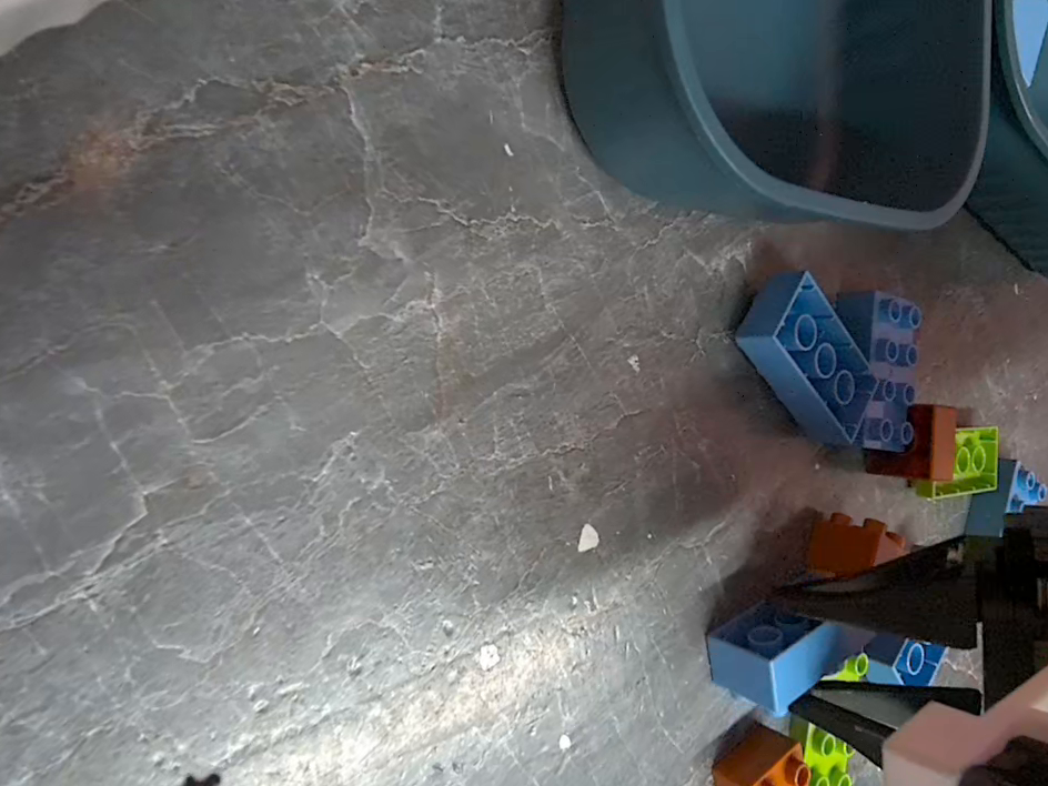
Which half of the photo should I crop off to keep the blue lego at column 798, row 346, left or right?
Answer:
Left
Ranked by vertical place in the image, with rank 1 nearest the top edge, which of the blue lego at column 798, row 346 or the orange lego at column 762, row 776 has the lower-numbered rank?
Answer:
The blue lego
